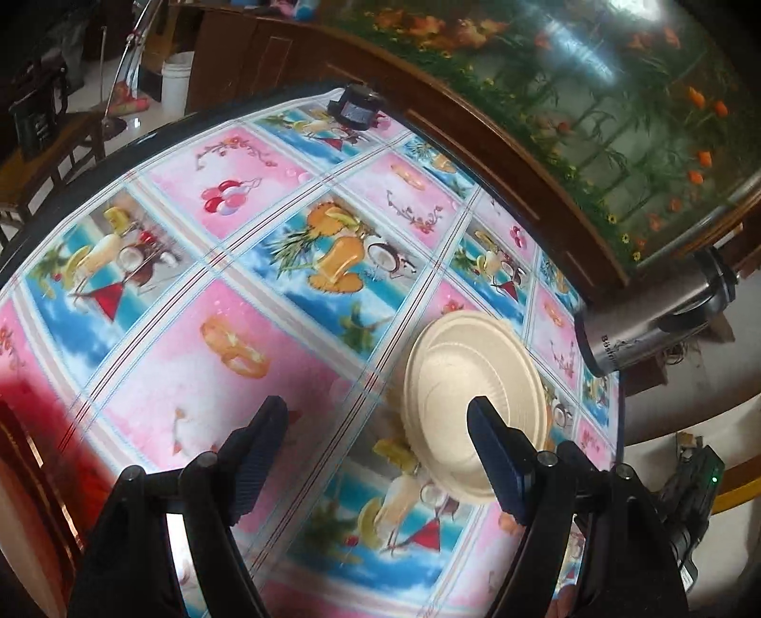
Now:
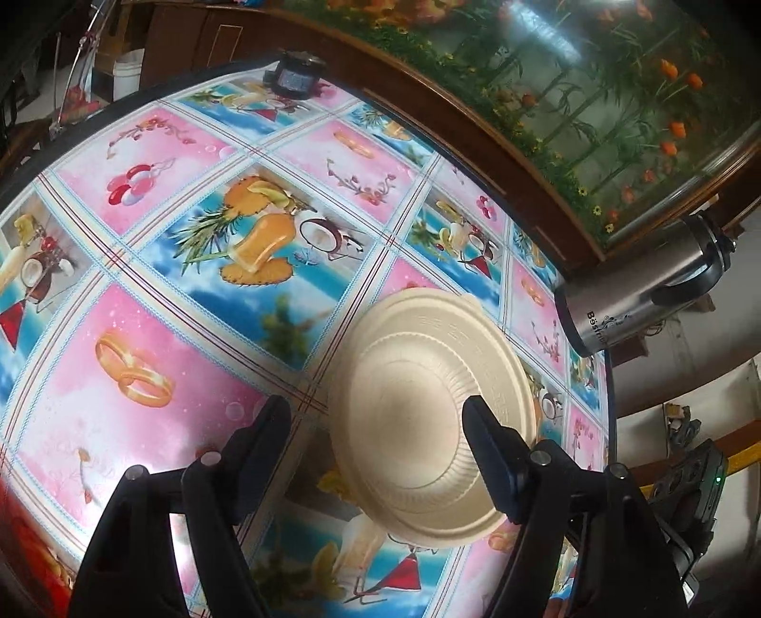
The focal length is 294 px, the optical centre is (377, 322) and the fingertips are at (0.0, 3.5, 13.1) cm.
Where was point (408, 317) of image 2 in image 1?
[454, 332]
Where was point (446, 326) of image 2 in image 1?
[483, 341]
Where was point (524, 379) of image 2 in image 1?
[541, 390]
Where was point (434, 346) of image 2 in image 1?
[469, 353]
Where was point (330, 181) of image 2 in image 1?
[390, 211]
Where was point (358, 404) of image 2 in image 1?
[411, 393]
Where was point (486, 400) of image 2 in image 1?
[502, 404]
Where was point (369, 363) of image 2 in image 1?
[422, 363]
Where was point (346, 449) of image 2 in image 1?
[399, 423]
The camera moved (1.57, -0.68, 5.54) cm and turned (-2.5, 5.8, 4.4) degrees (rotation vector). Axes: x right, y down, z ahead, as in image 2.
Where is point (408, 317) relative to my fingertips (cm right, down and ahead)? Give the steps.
Same point in image 1: (454, 332)
Lens distortion: too large to triangulate
Depth by eye ≈ 16.7 cm
Right of the camera = (x − centre x) × depth ÷ focal length = (408 − 377) × 16.7 ÷ 294 = 1.8 cm
Down from the camera = (y − centre y) × depth ÷ focal length = (317 − 322) × 16.7 ÷ 294 = -0.3 cm
From the fingertips = (right, down, depth) − fingertips = (1.8, -0.3, 16.7) − (0.0, 3.5, 13.1) = (1.8, -3.8, 3.6) cm
Between the fingers? no
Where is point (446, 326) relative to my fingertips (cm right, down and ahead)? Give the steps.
Same point in image 1: (483, 341)
Lens distortion: small
Corrected for the turn = (483, 341) rotated by (2.5, -5.8, -4.4) degrees = (451, 321)
Shift in x = 451 − 446 = 5 px, too small to triangulate
Depth by eye ≈ 18.3 cm
Right of the camera = (x − centre x) × depth ÷ focal length = (446 − 377) × 18.3 ÷ 294 = 4.3 cm
Down from the camera = (y − centre y) × depth ÷ focal length = (326 − 322) × 18.3 ÷ 294 = 0.2 cm
From the fingertips = (right, down, depth) − fingertips = (4.3, 0.2, 18.3) − (0.0, 3.5, 13.1) = (4.3, -3.3, 5.2) cm
Between the fingers? no
